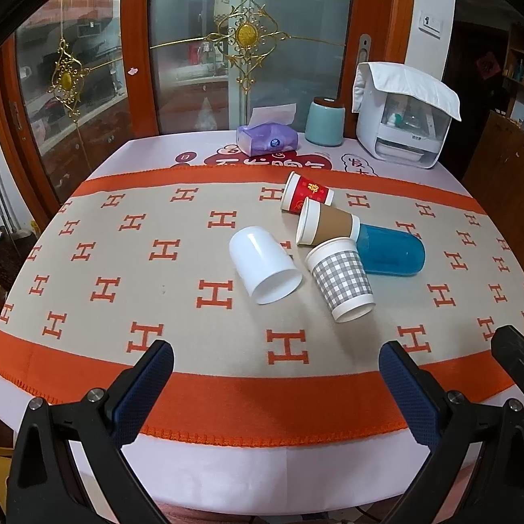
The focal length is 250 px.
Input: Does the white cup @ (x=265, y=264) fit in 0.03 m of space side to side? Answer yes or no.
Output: no
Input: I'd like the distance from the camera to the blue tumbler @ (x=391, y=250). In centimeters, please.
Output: ~31.4 cm
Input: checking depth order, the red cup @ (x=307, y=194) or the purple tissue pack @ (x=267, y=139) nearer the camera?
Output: the red cup
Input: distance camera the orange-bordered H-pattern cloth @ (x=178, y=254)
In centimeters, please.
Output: ~35.1 cm
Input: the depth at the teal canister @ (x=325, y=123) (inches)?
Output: ~22.6 in
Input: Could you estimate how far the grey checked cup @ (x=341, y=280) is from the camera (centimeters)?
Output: ~26.8 cm
